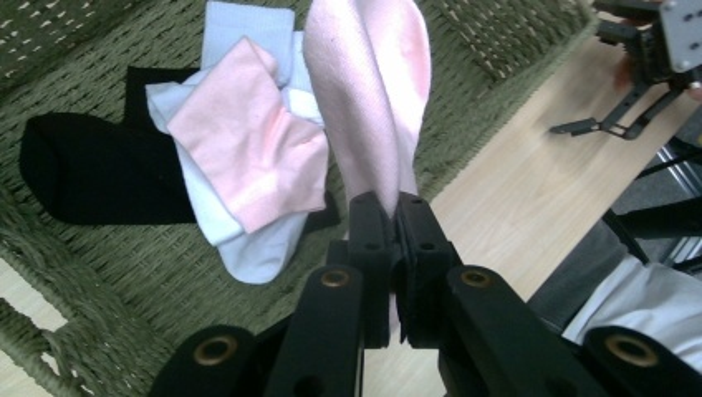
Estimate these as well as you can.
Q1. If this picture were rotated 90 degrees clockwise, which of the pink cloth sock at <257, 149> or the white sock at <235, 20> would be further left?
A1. The pink cloth sock.

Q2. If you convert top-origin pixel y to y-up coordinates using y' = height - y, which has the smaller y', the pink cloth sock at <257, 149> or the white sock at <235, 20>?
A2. The pink cloth sock.

